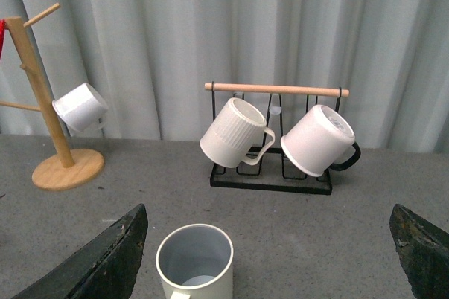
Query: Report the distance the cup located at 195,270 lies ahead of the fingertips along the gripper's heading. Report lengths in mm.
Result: Roughly 177 mm.
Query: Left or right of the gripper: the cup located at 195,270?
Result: left
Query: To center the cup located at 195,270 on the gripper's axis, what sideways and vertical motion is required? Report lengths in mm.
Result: Left by 66 mm, down by 266 mm.
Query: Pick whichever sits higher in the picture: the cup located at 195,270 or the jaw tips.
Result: The jaw tips.
